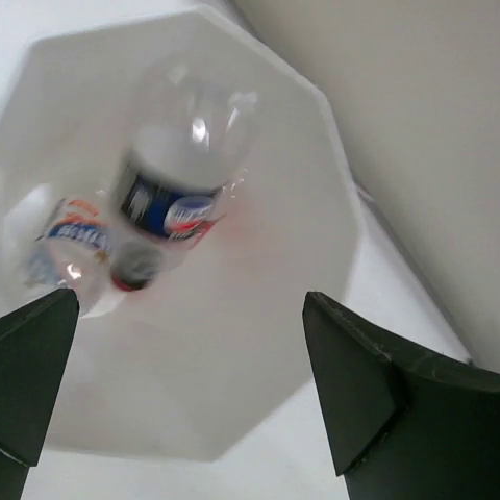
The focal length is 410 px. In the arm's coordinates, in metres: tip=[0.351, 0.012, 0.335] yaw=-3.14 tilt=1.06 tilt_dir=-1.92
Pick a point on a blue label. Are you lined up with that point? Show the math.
Blue label: pixel (174, 188)
Spot straight below the gripper: (37, 288)
Gap right in the picture ≈ 0.059 m
Gap up in the picture ≈ 0.073 m
Picture right, in the arm's axes = (cos(yaw), sin(yaw)) = (cos(-3.14), sin(-3.14)) = (-1.000, -0.002)
Picture up, in the arm's axes = (-sin(yaw), cos(yaw)) = (0.002, -1.000)
Move = gap right * picture right + gap up * picture up = 0.059 * (-1.000, -0.002) + 0.073 * (0.002, -1.000) = (-0.059, -0.073) m
New position = tip + move = (0.351, 0.012) + (-0.059, -0.073) = (0.292, -0.061) m
Length of the move = sqrt((-0.059)^2 + (-0.073)^2) = 0.094 m
Lined up (within 0.02 m)? 0.094 >= 0.02, so no
